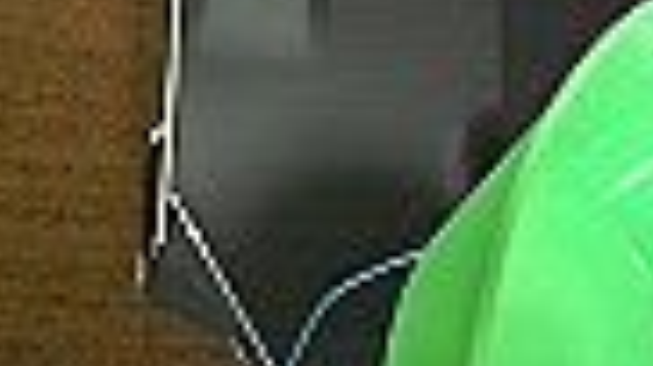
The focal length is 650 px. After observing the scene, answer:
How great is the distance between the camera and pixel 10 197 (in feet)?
2.14

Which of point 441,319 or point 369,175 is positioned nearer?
point 441,319

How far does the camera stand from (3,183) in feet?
2.14

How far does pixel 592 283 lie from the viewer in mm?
200

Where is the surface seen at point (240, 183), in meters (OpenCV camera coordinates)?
(-0.055, 0.000, 0.413)

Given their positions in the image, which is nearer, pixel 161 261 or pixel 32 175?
pixel 161 261

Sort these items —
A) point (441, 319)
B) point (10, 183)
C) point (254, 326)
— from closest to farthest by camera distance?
point (441, 319)
point (254, 326)
point (10, 183)

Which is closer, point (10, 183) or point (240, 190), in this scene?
point (240, 190)

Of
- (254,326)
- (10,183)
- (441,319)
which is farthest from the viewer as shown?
(10,183)

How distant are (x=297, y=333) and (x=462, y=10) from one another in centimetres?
24.9

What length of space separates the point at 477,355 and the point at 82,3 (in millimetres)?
654

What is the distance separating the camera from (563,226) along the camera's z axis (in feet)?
0.65

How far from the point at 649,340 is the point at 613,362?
0.02 m

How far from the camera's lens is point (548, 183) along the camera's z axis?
0.20m

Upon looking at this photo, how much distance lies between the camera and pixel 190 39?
421 millimetres

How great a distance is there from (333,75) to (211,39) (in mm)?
84

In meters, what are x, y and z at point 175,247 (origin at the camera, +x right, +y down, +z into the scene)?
(-0.095, 0.040, 0.407)

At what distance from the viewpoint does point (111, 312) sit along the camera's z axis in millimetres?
668

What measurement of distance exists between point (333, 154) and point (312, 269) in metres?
0.08

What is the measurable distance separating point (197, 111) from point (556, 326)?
11.14 inches

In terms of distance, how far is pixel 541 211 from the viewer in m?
0.20

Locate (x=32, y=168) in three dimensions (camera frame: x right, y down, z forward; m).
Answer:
(-0.301, -0.015, 0.657)

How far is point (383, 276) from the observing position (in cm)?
41.9
